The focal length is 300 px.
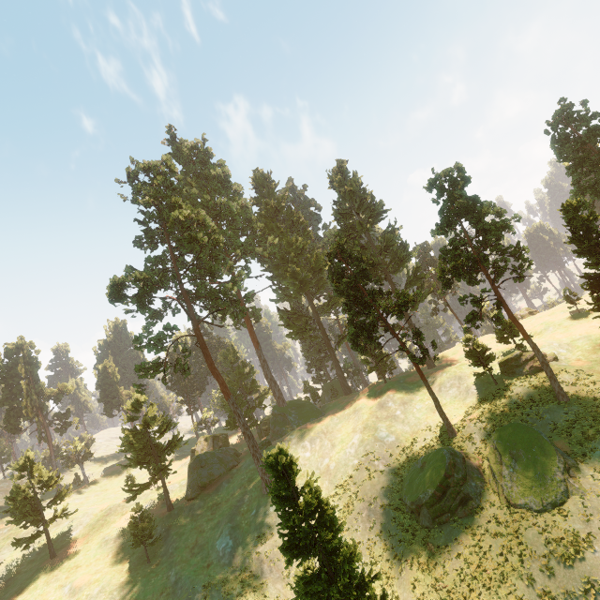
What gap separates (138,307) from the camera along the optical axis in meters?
38.3

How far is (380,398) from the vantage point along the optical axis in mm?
43562

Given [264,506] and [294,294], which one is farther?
[294,294]

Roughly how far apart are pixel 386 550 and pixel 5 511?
4699 centimetres

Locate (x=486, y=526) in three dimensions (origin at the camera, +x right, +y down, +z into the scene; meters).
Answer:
(13.84, 16.84, 22.31)

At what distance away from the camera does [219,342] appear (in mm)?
79312

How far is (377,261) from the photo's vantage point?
50125 millimetres

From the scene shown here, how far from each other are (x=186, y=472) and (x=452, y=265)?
5619 cm

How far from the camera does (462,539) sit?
22812 millimetres

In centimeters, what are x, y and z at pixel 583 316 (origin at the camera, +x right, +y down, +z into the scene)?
(3580, 207, 3788)

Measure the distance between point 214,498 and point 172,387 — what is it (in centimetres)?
3780

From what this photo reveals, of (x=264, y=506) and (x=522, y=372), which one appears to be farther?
(x=264, y=506)

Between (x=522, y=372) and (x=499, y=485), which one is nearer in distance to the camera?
(x=499, y=485)

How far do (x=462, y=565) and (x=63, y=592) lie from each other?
41157 mm

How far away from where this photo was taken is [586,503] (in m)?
19.5

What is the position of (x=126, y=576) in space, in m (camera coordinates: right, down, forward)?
(-18.79, 29.82, 32.41)

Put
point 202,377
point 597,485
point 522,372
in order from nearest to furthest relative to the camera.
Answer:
1. point 597,485
2. point 522,372
3. point 202,377

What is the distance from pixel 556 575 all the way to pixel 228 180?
65.4 m

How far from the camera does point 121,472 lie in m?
65.5

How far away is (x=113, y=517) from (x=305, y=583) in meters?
42.6

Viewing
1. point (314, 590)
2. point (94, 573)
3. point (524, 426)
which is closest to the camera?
point (314, 590)

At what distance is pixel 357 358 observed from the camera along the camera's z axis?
255 ft

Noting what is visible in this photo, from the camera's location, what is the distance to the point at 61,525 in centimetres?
4584
